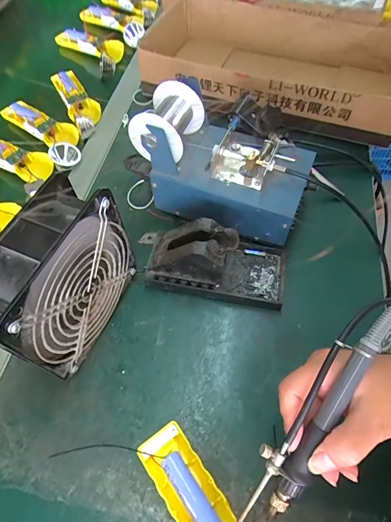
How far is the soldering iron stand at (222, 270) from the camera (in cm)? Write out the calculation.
Edges: (152, 248), (283, 272)
True span ≈ 15.2 cm
Span in pixels = √((283 - 152)² + (272 - 248)²) = 133 px
Focal length ≈ 340 px
Distance from the camera = focal length · true span / span in pixels = 340 · 15.2 / 133 = 38.9 cm
